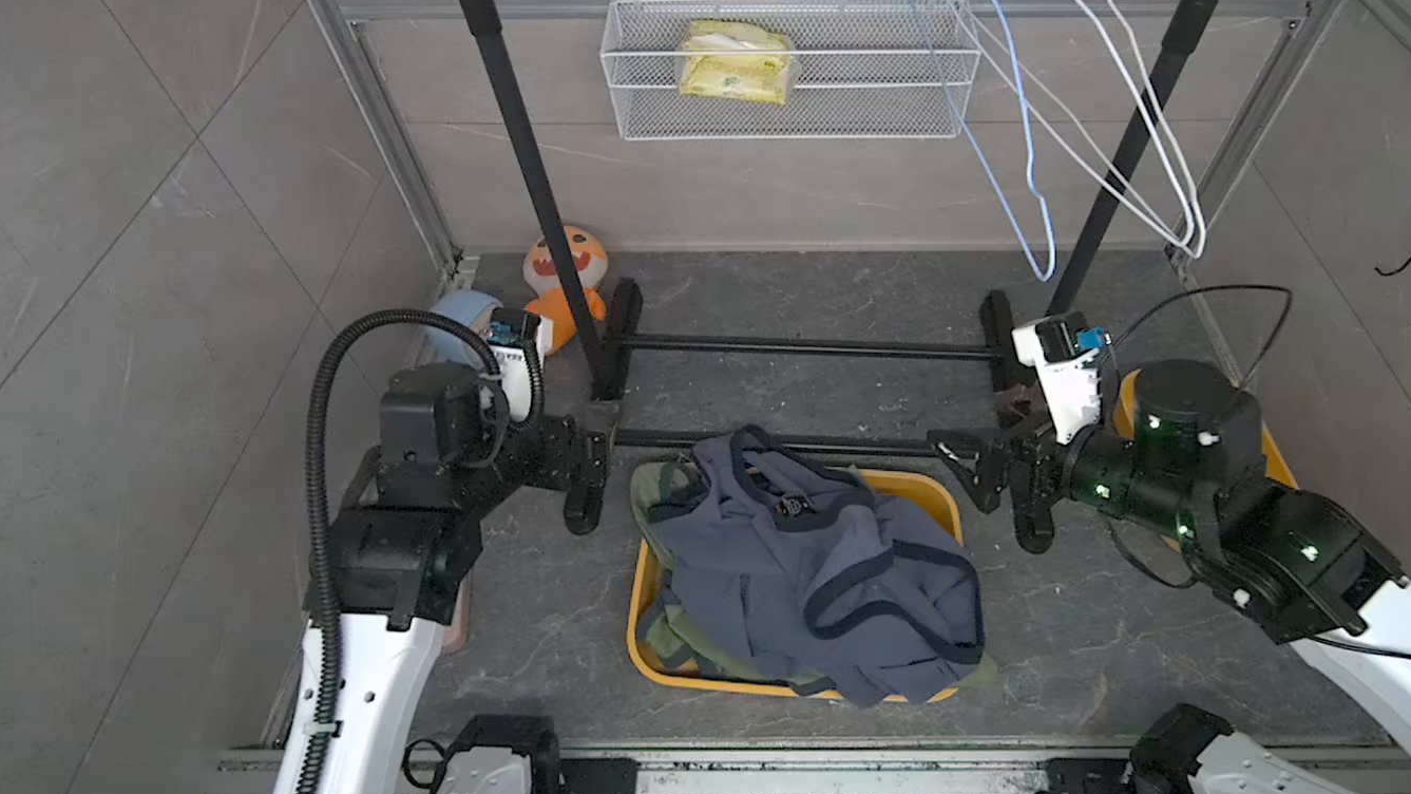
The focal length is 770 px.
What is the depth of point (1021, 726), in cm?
79.9
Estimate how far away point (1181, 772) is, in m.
0.637
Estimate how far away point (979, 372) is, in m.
1.090
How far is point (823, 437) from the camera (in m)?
1.022
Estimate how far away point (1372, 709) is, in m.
0.447
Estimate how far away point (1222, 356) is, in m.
1.166
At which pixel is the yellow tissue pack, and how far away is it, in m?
(722, 58), 0.879 m
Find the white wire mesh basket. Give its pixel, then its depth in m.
(700, 69), 0.883 m
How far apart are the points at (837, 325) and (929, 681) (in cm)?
54.3
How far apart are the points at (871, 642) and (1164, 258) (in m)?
0.880
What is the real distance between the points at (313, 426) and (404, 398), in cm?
5.1
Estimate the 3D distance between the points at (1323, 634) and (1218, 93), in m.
0.838
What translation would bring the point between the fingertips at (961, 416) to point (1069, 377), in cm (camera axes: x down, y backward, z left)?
-4.2, 9.9, -5.5
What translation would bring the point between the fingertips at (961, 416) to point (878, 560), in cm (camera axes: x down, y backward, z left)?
13.5, -3.4, 6.8
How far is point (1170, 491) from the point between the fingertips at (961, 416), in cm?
18.4
